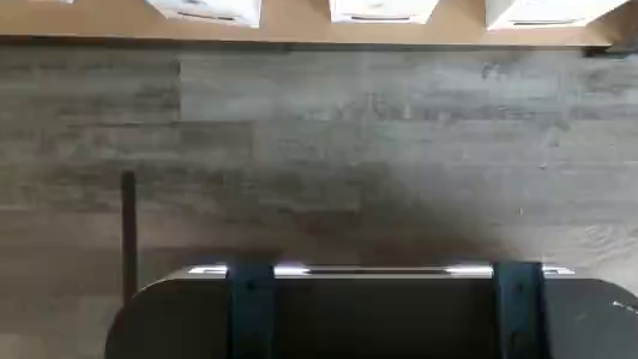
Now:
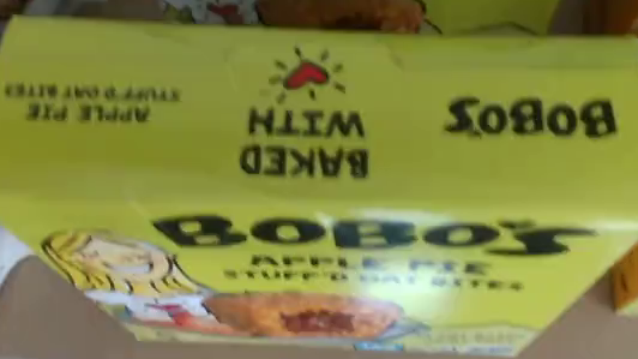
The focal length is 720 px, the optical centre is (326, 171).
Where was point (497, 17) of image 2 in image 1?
out of view
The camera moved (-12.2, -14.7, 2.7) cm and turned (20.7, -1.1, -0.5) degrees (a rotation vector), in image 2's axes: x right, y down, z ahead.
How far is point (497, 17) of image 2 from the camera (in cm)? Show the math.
Same point in image 1: out of view, so can't triangulate
Depth by eye ≈ 27.3 cm
